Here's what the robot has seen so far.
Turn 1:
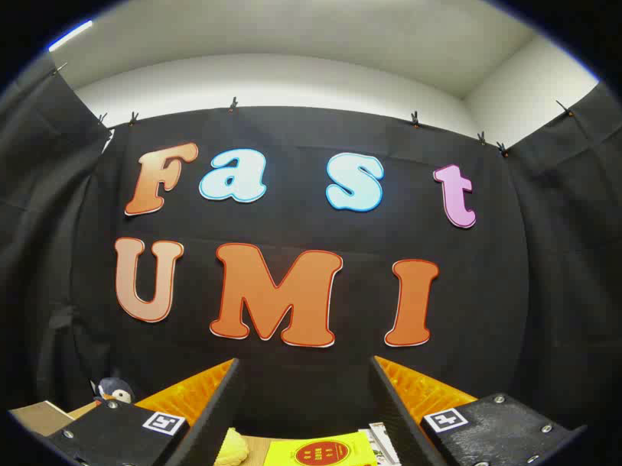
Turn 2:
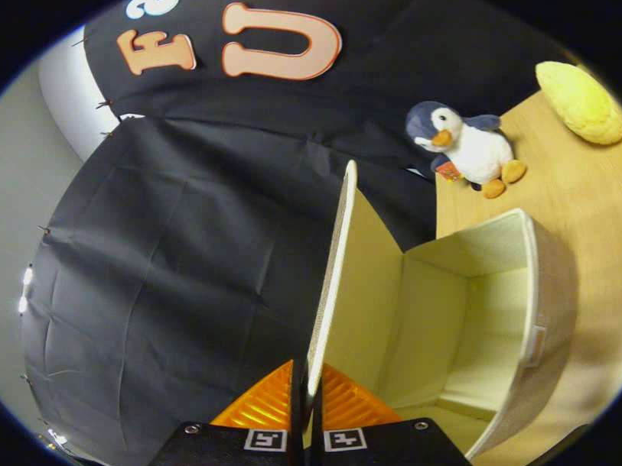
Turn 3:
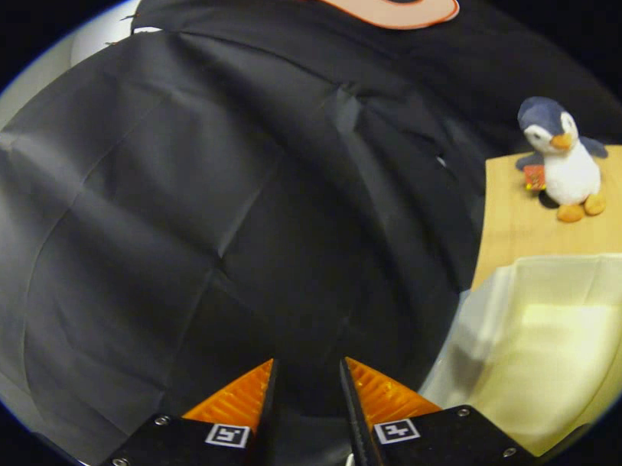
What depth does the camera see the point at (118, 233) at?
392 mm.
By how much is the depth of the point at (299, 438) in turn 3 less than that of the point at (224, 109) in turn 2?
342 mm.
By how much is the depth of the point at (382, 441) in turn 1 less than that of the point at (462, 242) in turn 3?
427 mm.
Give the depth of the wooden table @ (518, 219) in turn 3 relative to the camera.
351 mm.
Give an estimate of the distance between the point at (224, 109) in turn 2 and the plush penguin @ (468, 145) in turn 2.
817 mm.
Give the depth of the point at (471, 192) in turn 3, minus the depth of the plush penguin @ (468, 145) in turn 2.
377 mm.
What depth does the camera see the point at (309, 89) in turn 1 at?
1461 mm.
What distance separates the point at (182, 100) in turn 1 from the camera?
1153 mm.
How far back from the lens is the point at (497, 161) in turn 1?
909 mm.
